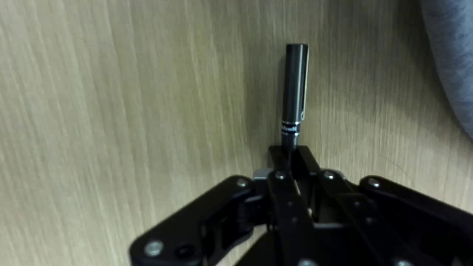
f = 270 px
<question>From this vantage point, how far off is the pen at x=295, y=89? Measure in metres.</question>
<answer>0.143</answer>
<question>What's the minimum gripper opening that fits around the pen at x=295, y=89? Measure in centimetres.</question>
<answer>1.2</answer>
